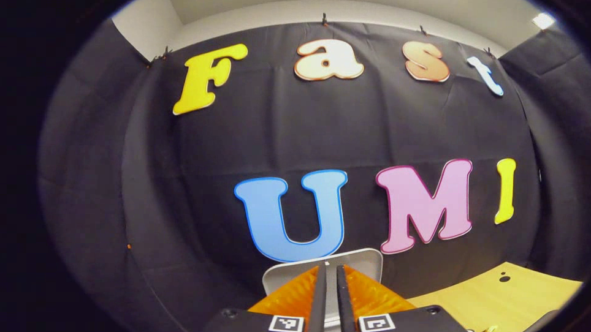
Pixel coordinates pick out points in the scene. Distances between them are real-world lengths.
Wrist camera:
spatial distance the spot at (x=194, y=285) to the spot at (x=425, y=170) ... 96 cm.
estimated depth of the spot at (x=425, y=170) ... 51 cm.
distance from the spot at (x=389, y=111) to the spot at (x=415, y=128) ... 11 cm.
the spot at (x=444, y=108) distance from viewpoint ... 51 cm.
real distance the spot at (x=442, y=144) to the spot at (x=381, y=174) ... 26 cm.
